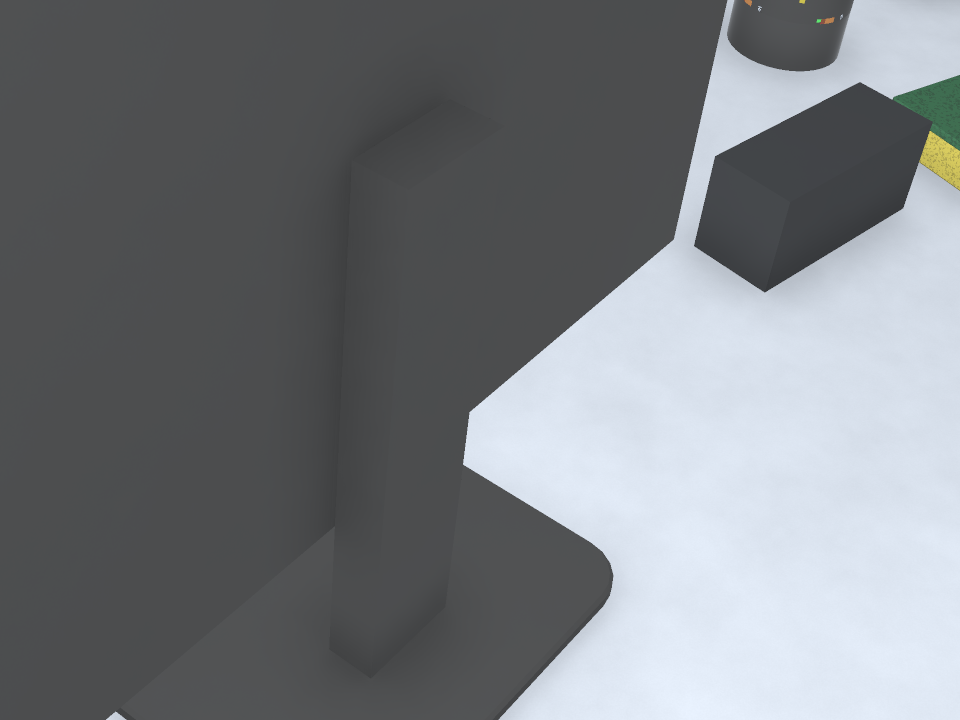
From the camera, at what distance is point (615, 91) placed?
671mm

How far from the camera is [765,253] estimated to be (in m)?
0.930

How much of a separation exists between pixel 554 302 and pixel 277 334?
0.221 metres

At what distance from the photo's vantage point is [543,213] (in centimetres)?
66.9

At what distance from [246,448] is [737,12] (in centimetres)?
73.1

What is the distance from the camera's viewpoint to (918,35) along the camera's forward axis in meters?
1.215

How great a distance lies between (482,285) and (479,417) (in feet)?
0.831

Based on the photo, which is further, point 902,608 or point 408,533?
point 902,608

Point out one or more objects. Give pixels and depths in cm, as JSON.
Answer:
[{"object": "block", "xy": [810, 184], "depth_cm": 91.4}]

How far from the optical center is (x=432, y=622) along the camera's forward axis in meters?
0.713

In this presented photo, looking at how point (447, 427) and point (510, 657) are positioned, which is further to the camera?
point (510, 657)

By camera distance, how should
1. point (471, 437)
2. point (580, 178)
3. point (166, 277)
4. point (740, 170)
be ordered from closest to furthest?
point (166, 277) → point (580, 178) → point (471, 437) → point (740, 170)

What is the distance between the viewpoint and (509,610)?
72.3 centimetres

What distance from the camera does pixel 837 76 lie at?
1153mm

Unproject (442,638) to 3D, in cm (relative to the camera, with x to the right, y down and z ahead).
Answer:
(-1.7, 13.0, 70.7)

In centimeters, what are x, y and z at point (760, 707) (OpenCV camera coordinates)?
(13.1, 16.2, 70.7)

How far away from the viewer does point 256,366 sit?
0.533 metres

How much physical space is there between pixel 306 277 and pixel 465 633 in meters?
0.244
